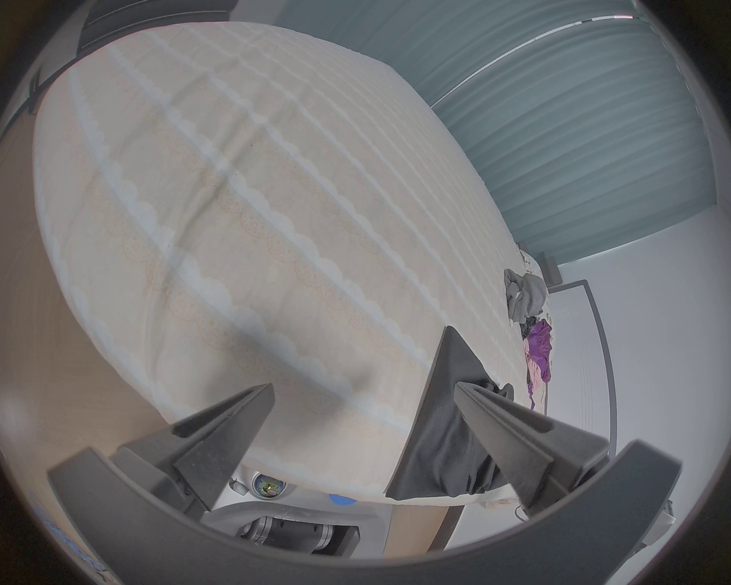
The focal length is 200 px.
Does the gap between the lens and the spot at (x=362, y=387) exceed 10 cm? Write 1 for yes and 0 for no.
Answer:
1
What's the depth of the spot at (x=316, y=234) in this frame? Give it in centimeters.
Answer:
17.1 cm
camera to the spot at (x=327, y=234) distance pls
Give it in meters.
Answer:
0.179 m
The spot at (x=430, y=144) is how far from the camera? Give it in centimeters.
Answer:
48.0 cm
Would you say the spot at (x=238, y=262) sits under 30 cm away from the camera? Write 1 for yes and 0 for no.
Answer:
1
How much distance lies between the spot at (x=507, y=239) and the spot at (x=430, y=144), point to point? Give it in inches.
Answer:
28.2 in
